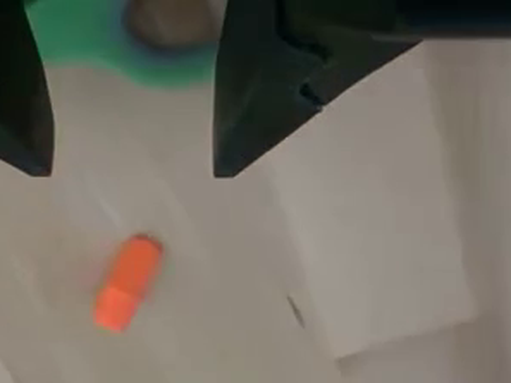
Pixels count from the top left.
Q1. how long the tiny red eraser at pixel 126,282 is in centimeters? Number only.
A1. 2.7

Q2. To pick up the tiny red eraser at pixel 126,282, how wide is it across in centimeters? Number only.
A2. 1.2

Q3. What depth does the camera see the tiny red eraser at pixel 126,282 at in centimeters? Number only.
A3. 14.4

